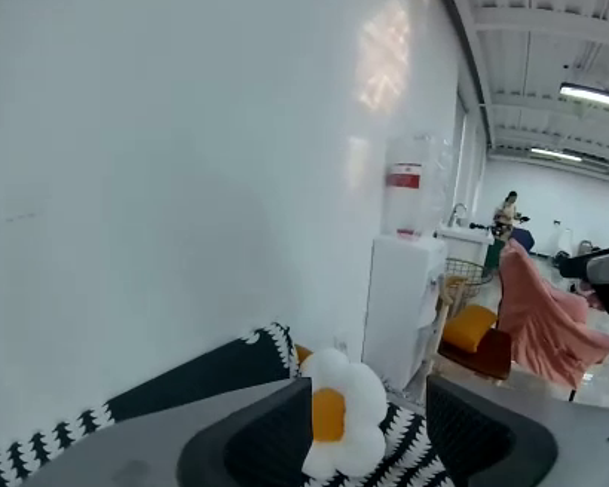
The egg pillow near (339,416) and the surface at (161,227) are 0.541m apart.
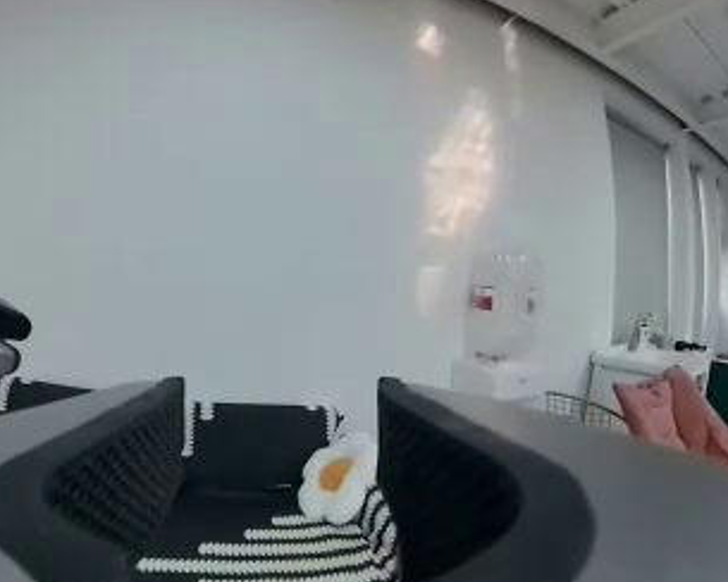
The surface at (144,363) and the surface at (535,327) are 1.505m apart.
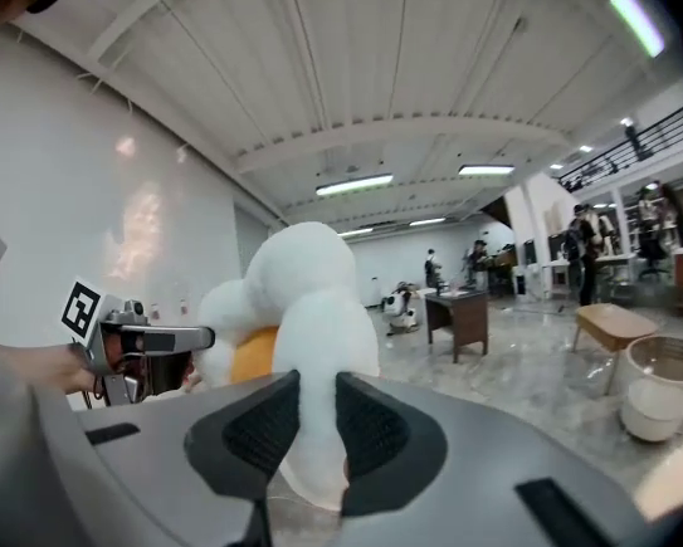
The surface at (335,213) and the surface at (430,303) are 2.883m apart.
